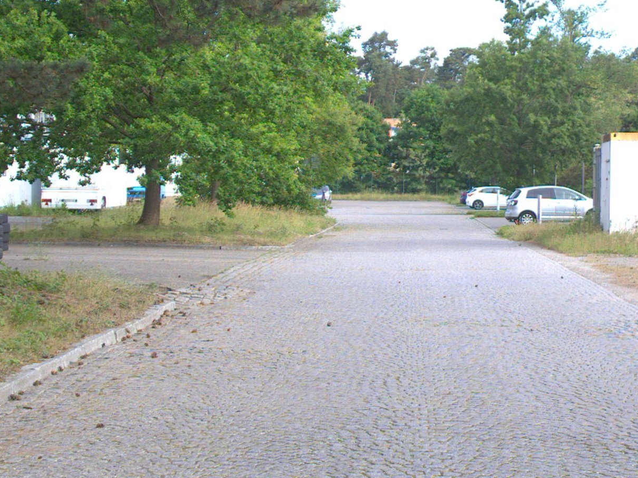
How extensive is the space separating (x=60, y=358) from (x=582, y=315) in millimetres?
8252

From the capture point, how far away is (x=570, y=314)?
70.3 ft

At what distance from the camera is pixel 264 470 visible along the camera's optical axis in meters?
9.81

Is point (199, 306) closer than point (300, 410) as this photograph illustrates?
No

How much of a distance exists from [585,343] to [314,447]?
24.7ft

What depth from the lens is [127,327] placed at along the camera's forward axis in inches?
715

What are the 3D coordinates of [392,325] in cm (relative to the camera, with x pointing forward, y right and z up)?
(1975, 81, -94)

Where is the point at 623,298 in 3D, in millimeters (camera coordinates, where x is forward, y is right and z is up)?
(25130, 4268, -828)

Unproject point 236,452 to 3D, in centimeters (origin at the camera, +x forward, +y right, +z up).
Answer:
(1051, -48, -124)

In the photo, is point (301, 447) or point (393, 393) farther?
point (393, 393)

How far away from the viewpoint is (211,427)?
11.5 m

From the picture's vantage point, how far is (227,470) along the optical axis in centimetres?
983

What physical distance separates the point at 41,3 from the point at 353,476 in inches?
1477

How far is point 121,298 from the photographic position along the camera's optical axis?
66.9ft

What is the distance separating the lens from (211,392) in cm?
1355

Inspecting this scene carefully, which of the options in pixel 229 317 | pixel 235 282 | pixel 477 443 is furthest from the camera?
pixel 235 282

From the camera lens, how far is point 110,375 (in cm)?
1490

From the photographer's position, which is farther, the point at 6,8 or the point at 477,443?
the point at 6,8

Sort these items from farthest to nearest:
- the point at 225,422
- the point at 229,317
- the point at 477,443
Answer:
the point at 229,317, the point at 225,422, the point at 477,443

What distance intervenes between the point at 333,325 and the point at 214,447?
924cm

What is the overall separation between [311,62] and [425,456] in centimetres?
3505

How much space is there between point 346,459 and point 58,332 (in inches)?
276

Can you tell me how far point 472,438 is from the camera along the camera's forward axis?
10991mm
